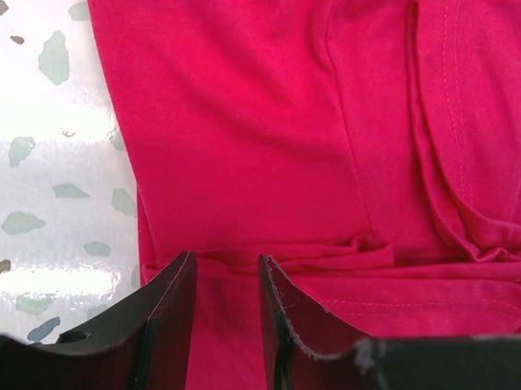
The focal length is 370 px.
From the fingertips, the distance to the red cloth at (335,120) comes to 3.1 in.
